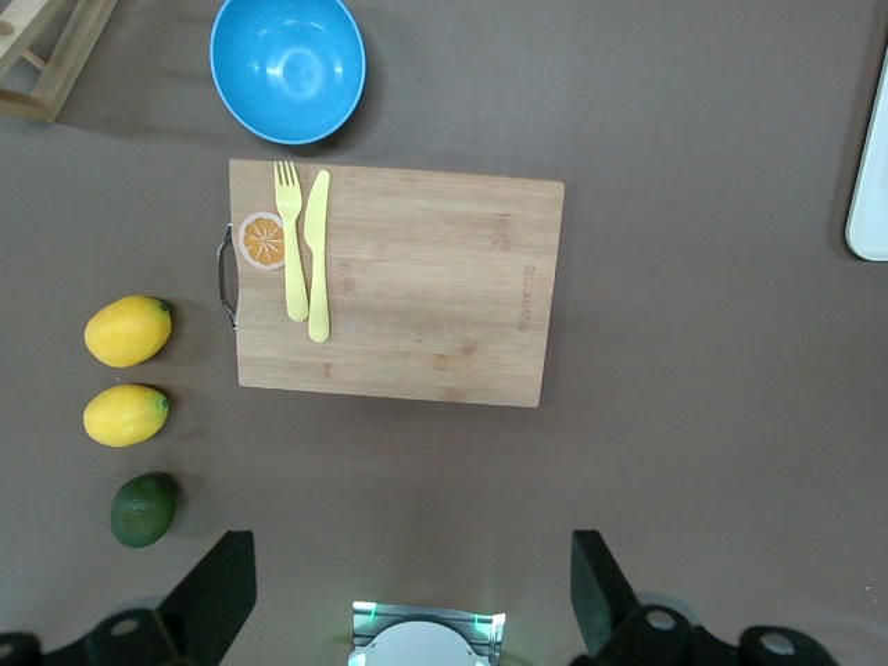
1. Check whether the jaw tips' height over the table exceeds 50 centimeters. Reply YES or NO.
NO
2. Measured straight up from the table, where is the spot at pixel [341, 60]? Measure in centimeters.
around 1.7 centimeters
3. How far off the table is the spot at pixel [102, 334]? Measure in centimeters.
around 5.9 centimeters
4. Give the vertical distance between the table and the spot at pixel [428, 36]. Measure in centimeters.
around 0.0 centimeters
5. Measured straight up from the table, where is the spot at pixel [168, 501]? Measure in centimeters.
around 3.2 centimeters
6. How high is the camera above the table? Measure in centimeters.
around 55.4 centimeters
